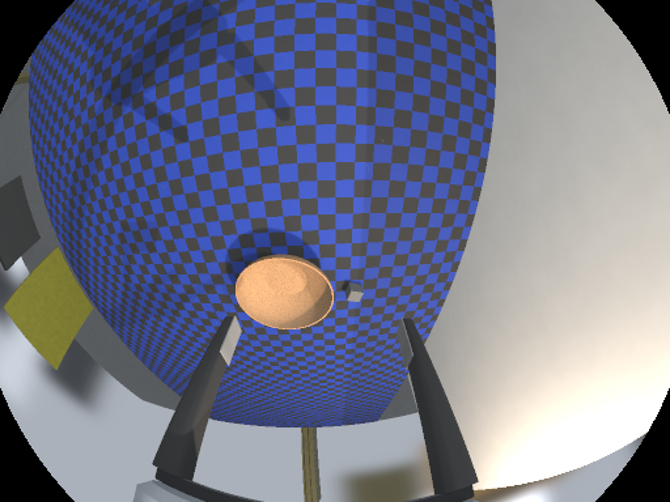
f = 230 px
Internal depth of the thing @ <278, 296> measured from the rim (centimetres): 4.0
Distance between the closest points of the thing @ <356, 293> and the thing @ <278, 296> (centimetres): 3.1
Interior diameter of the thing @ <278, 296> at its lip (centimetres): 13.0
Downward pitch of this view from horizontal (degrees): 57
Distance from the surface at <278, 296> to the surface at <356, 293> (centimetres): 12.1
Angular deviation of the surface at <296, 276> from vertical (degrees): 89
